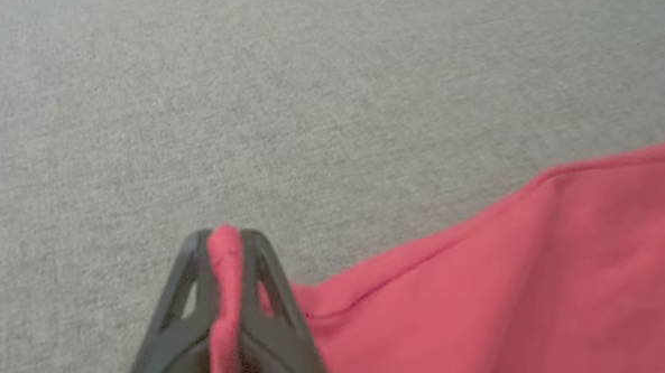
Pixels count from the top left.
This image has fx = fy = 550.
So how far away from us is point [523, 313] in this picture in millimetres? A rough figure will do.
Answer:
135 mm.
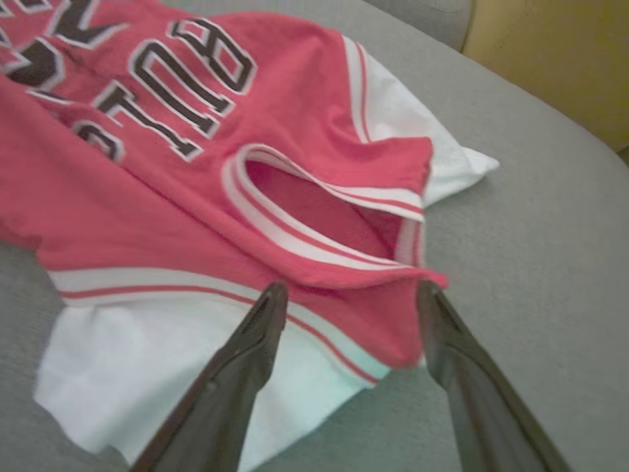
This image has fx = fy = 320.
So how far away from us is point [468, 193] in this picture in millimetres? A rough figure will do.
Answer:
257 mm.
